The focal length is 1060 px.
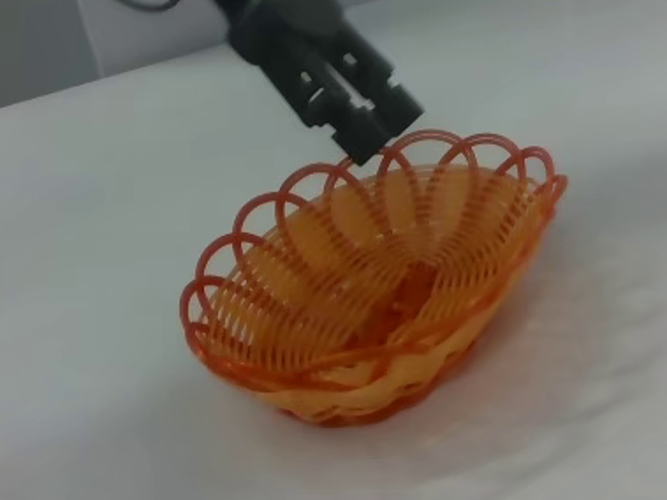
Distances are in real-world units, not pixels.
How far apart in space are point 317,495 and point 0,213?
0.342m

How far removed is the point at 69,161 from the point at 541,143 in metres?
0.296

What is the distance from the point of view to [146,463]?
37.4 cm

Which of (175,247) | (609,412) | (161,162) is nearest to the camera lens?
(609,412)

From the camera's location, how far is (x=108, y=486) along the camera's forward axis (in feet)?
1.205

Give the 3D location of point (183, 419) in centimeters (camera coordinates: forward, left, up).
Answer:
(39.3, 5.5, -6.3)

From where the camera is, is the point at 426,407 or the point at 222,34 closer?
the point at 426,407

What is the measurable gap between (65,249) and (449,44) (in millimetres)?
313

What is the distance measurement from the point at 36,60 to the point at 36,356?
76.5cm

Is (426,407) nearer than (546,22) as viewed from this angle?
Yes

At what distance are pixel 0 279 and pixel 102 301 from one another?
7.4 cm

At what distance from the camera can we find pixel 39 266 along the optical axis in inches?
21.16

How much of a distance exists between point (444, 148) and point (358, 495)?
0.877 ft

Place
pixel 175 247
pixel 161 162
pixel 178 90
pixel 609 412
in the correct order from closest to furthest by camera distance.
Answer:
pixel 609 412 → pixel 175 247 → pixel 161 162 → pixel 178 90

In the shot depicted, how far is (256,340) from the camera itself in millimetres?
408

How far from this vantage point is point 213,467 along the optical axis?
0.365 m

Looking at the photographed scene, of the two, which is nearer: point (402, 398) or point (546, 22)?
point (402, 398)

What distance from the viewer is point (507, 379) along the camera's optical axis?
377mm

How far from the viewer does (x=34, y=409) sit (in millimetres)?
420

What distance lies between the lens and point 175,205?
1.881ft

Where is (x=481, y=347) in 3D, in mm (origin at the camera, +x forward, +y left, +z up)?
(398, -55, -36)

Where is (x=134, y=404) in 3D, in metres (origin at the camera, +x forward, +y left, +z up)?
(0.409, 0.077, -0.059)

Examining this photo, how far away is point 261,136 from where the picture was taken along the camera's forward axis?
0.642 m
